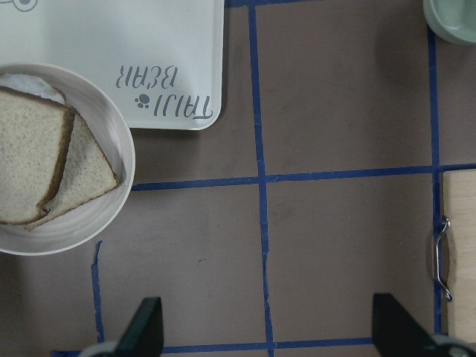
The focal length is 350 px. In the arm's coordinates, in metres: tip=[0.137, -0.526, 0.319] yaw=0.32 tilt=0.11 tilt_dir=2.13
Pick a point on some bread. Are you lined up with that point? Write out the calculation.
Bread: pixel (35, 123)
Spot straight below the gripper: (255, 218)
Gap right in the image ≈ -0.207 m
Gap up in the image ≈ 0.113 m
Image right, in the arm's axes = (cos(yaw), sin(yaw)) = (cos(0.32), sin(0.32)) = (0.949, 0.315)
Image up, in the arm's axes = (-sin(yaw), cos(yaw)) = (-0.315, 0.949)
Move = gap right × image right + gap up × image up = -0.207 × (0.949, 0.315) + 0.113 × (-0.315, 0.949) = (-0.232, 0.042) m
Goal = tip + move = (0.137, -0.526) + (-0.232, 0.042) = (-0.095, -0.484) m
Length of the move = √((-0.232)² + 0.042²) = 0.236 m
Lined up (within 0.02 m)? 0.236 ≥ 0.02, so no
